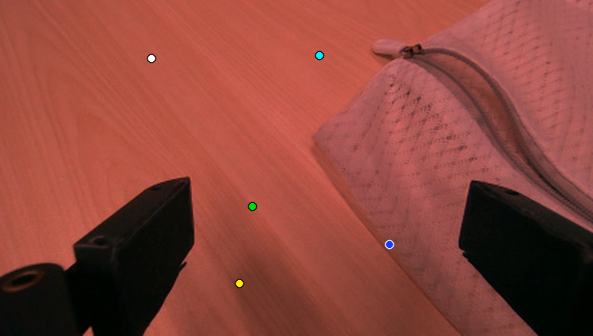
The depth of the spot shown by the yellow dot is 11.2 cm.
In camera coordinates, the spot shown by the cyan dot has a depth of 16.7 cm.
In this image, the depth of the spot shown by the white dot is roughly 17.1 cm.
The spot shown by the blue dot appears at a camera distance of 11.5 cm.
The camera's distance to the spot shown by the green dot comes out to 12.7 cm.
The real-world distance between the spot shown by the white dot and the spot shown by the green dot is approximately 11.0 cm.
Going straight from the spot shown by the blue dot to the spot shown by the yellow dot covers 5.8 cm.
